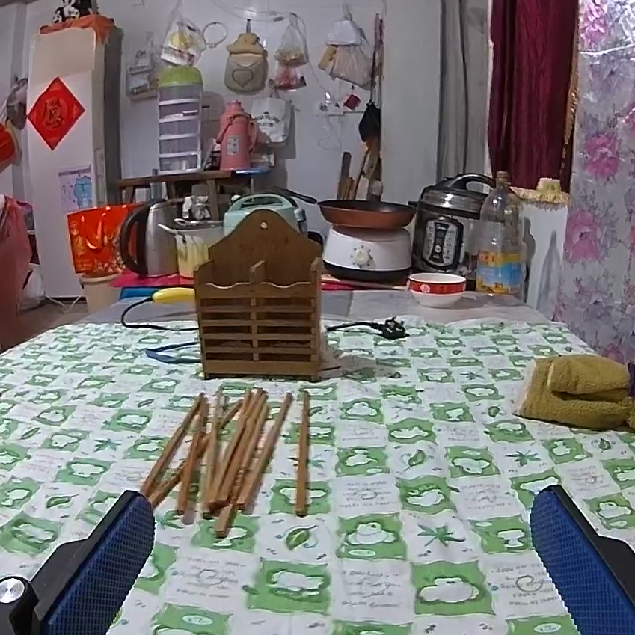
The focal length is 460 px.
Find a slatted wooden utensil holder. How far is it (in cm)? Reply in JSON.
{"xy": [258, 289], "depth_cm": 50.7}
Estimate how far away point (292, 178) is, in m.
2.524
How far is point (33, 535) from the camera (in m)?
0.245
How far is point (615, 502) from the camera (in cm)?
29.8
